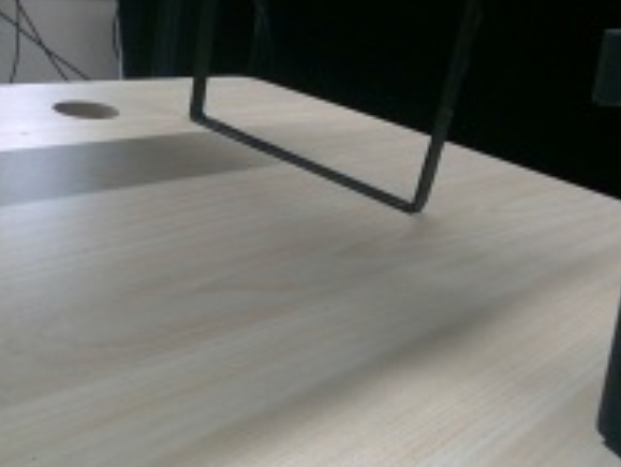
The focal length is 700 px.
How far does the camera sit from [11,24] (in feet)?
5.58

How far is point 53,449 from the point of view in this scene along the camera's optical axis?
204 mm

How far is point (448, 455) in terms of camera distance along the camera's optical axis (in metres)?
0.24

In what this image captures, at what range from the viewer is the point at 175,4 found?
68.54 inches

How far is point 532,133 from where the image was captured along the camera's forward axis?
1.20m

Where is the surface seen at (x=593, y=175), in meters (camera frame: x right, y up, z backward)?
(0.429, 0.088, -1.149)

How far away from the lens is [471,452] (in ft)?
0.81

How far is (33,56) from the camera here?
178.5 centimetres

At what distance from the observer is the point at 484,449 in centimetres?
25.1

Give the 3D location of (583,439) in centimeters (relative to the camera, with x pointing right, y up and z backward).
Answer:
(9.8, -7.5, -26.8)

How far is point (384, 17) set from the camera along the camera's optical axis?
1.36m
